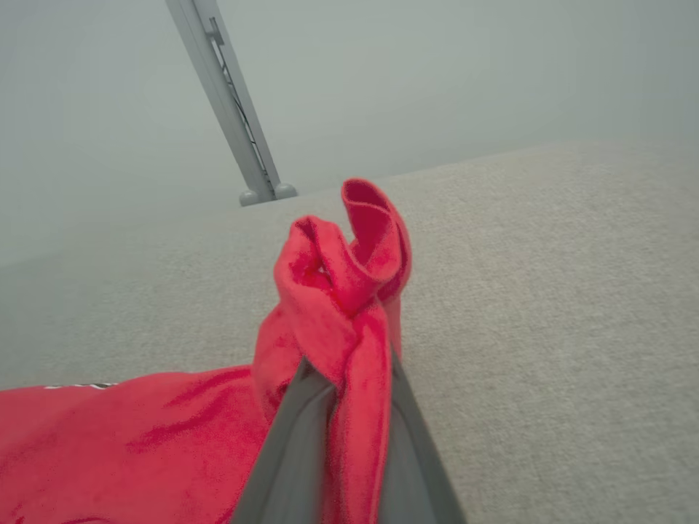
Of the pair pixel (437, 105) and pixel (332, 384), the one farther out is pixel (437, 105).
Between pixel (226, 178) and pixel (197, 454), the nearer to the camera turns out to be pixel (197, 454).
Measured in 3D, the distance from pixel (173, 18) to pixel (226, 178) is 249 millimetres.
